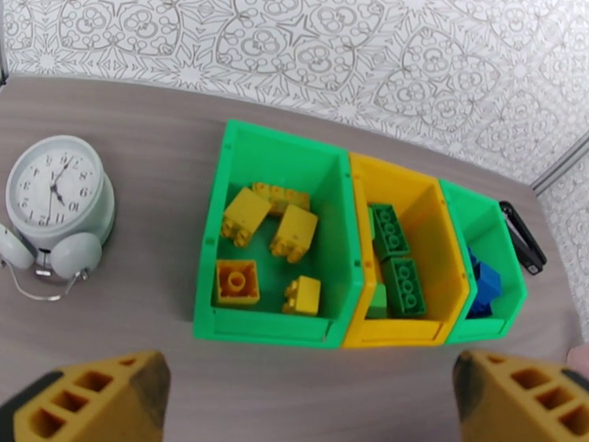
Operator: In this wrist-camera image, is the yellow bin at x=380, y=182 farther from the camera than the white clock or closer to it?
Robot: Farther.
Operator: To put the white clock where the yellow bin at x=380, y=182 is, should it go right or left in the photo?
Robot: Right.
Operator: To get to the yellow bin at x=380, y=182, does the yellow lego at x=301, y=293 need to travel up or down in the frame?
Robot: Up.
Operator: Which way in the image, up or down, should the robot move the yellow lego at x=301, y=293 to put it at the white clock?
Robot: Up.
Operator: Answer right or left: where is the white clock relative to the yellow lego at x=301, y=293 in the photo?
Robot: Left.
